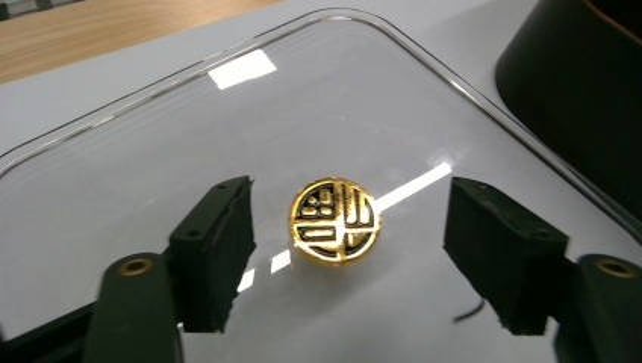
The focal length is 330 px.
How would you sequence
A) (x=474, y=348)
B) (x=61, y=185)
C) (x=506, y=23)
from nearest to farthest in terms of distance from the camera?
(x=474, y=348) < (x=61, y=185) < (x=506, y=23)

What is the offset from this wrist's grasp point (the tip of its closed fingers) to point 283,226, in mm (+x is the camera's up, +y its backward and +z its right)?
(-13, -40, -27)

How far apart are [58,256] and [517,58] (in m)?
0.250

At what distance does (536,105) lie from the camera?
17.6 centimetres

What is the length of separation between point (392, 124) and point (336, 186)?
7.8 centimetres

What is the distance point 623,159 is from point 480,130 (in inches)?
2.49

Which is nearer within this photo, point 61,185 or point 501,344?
point 501,344

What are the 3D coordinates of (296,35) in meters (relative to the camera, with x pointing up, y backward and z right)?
(0.095, -0.214, -0.016)

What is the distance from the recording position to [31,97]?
0.591 ft

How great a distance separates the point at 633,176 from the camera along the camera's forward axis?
0.496 feet

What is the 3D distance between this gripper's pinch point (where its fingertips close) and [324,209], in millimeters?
10

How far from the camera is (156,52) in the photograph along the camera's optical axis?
20.0cm

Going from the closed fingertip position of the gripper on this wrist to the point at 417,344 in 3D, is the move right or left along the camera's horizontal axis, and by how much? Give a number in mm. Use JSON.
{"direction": "right", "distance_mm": 30}

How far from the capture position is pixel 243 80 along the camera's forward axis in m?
0.192

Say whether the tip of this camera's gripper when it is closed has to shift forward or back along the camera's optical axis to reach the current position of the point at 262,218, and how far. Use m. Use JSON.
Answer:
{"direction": "forward", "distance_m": 0.041}

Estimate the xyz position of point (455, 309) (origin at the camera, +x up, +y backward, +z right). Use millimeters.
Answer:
(-55, -141, 58)

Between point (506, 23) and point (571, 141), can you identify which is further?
point (506, 23)

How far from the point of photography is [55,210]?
151mm

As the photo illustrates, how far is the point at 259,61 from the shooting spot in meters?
0.201

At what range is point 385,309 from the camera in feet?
0.457

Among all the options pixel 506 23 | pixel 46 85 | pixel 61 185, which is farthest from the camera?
pixel 506 23

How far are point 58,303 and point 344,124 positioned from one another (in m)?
0.154

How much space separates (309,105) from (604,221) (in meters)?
0.164

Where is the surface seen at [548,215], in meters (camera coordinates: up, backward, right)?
(-0.017, -0.164, 0.114)

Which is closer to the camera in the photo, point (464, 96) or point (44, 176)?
point (44, 176)

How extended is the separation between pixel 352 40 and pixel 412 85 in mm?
52

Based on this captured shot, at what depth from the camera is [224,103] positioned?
0.184 metres
